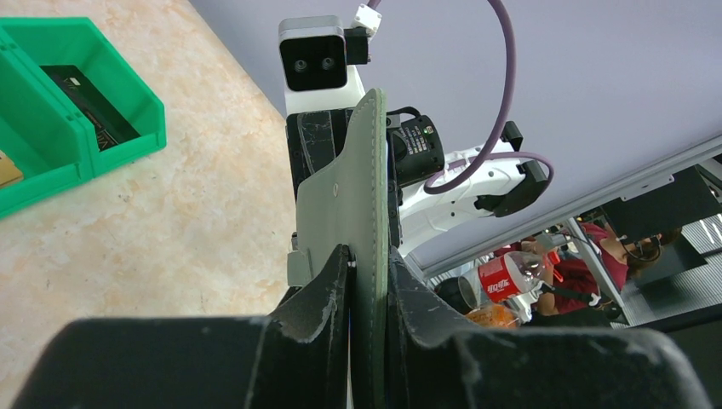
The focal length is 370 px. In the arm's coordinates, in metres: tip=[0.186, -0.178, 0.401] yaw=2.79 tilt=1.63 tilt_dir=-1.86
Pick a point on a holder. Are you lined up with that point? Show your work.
Holder: pixel (365, 180)
Spot straight below the gripper: below the image
Error right in the image ≈ -0.025 m
Error up in the image ≈ 0.006 m
Image right, in the arm's axes = (cos(yaw), sin(yaw)) = (cos(2.79), sin(2.79)) = (-0.939, 0.344)
Image up, in the arm's axes = (-sin(yaw), cos(yaw)) = (-0.344, -0.939)
Move = error right · image right + error up · image up = -0.025 · (-0.939, 0.344) + 0.006 · (-0.344, -0.939) = (0.021, -0.014) m
New position = tip + move = (0.186, -0.178) + (0.021, -0.014) = (0.207, -0.192) m
Distance to move = √(0.021² + (-0.014)²) = 0.025 m
Lined up (within 0.02 m)? 0.025 ≥ 0.02, so no
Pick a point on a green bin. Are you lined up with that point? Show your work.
Green bin: pixel (60, 110)
Spot straight below the gripper: below the image
Error right in the image ≈ -0.169 m
Error up in the image ≈ 0.258 m
Image right, in the arm's axes = (cos(yaw), sin(yaw)) = (cos(2.79), sin(2.79)) = (-0.939, 0.344)
Image up, in the arm's axes = (-sin(yaw), cos(yaw)) = (-0.344, -0.939)
Move = error right · image right + error up · image up = -0.169 · (-0.939, 0.344) + 0.258 · (-0.344, -0.939) = (0.070, -0.300) m
New position = tip + move = (0.186, -0.178) + (0.070, -0.300) = (0.256, -0.478) m
Distance to move = √(0.070² + (-0.300)²) = 0.308 m
Lined up (within 0.02 m)? 0.308 ≥ 0.02, so no
